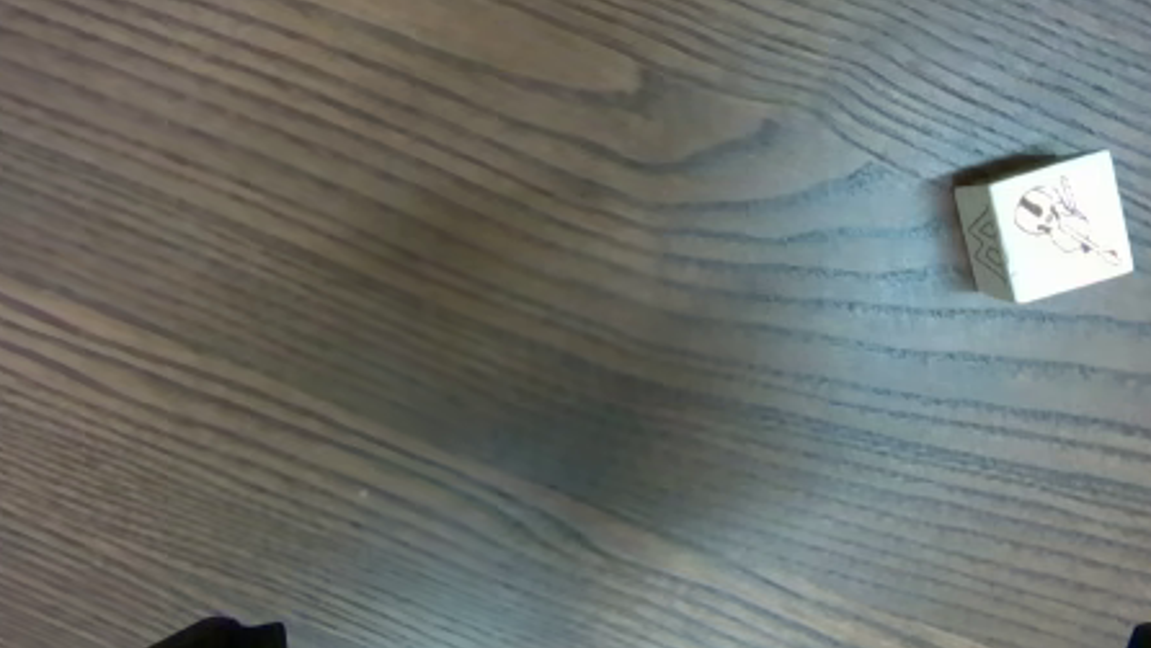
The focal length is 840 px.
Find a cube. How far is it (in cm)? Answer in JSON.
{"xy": [1043, 228], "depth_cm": 20.3}
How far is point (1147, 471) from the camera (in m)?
0.245
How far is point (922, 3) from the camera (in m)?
0.223
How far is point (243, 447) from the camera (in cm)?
25.1
